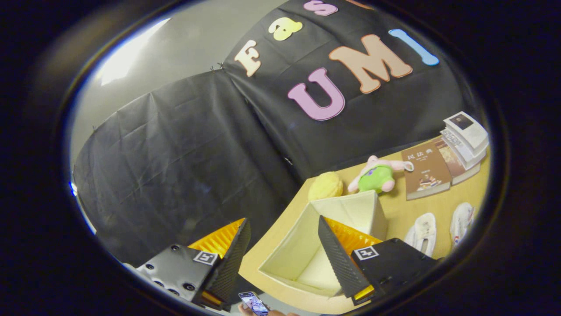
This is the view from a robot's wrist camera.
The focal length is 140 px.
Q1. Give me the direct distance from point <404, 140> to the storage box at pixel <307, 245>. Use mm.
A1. 791

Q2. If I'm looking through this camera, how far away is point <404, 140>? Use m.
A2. 0.599

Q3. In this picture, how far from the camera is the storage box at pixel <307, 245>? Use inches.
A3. 13.1

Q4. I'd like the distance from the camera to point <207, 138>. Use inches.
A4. 30.6

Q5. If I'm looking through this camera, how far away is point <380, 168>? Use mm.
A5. 387

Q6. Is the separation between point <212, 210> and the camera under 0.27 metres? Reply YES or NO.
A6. NO

